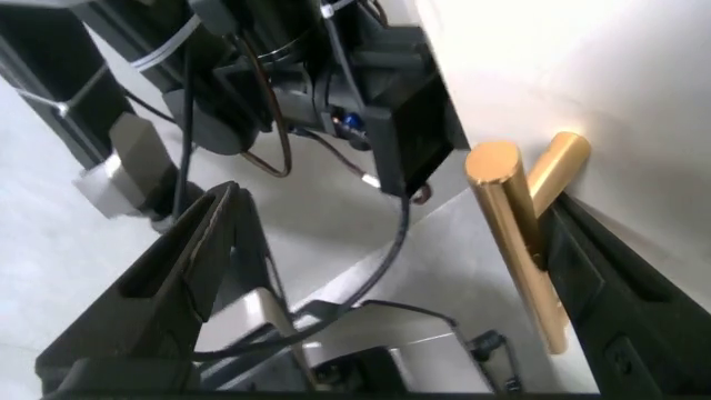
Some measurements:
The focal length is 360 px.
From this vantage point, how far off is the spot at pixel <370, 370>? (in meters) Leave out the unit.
0.658
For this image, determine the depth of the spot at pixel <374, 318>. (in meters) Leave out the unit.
0.743
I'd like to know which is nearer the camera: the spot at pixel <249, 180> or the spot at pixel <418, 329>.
spot at pixel <418, 329>
